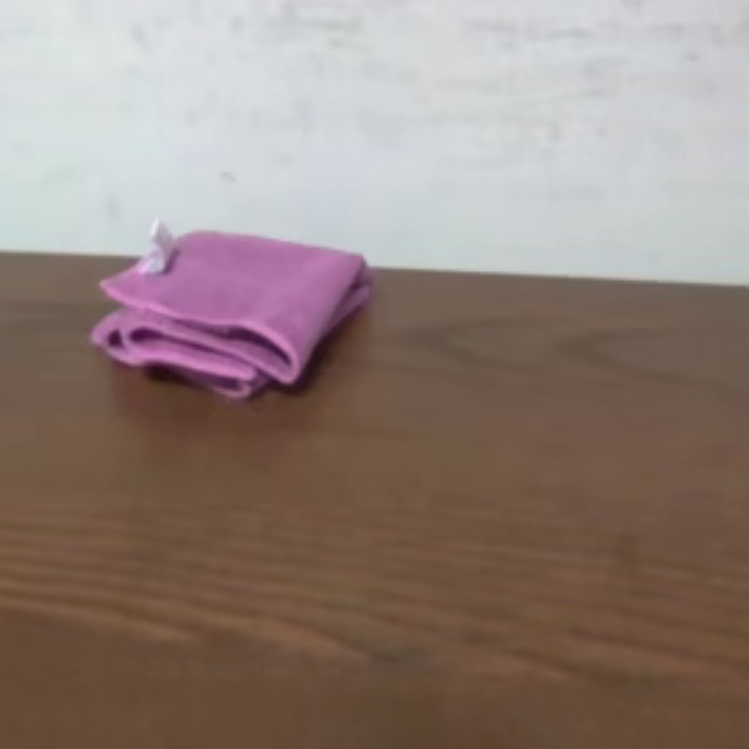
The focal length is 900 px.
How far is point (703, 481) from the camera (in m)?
0.41
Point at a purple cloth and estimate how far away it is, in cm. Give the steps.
Location: (226, 320)
Endpoints: (110, 295), (329, 331)
Size in pixels = sqrt((329 - 110)^2 + (331 - 295)^2) = 222 px
True size ≈ 11.6 cm
Depth = focal length * true size / size in pixels = 900 * 11.6 / 222 = 47.0 cm
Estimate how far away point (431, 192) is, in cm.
60.8
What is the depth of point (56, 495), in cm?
40.7
